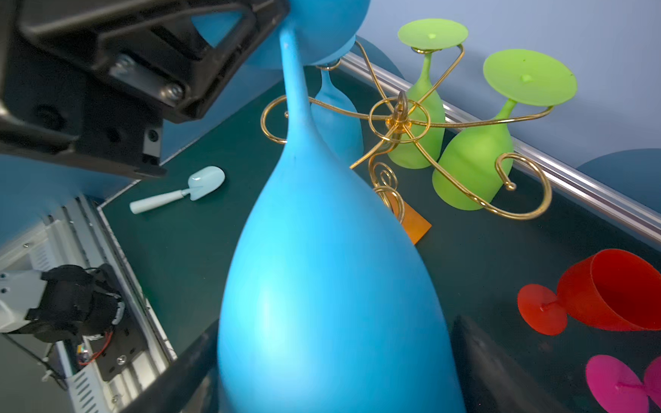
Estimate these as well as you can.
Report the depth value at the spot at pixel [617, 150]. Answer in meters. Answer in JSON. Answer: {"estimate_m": 0.415}
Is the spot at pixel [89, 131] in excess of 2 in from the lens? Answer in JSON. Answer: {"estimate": true}
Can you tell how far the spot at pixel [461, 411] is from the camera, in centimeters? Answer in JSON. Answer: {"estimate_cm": 7.6}
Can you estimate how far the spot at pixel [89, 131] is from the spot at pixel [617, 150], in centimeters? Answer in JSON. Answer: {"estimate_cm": 66.5}
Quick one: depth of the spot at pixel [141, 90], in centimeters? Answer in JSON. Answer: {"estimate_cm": 10.5}
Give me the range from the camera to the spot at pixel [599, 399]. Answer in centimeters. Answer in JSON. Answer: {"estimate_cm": 38.4}
